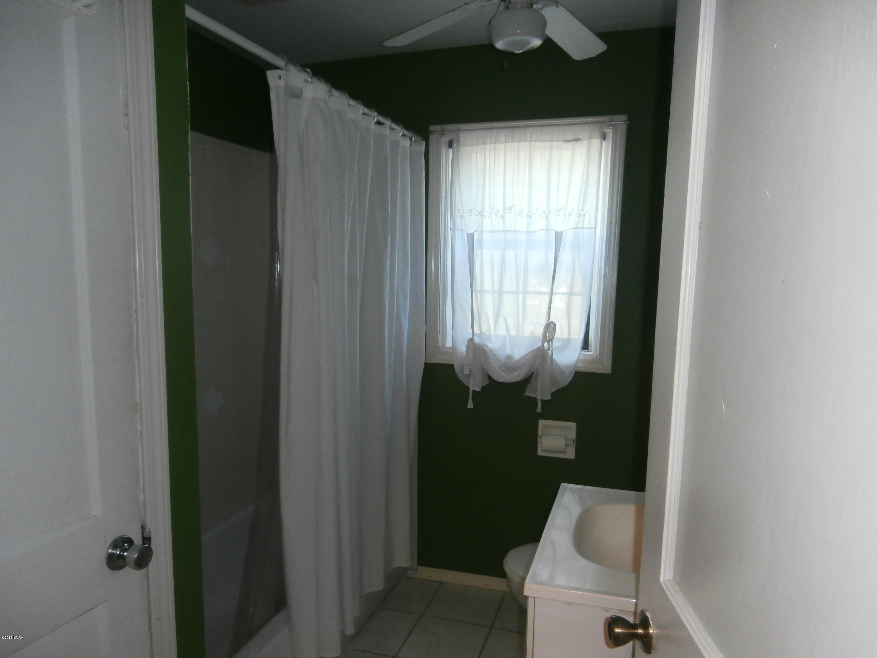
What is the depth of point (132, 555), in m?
1.164
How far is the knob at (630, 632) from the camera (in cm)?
98.0
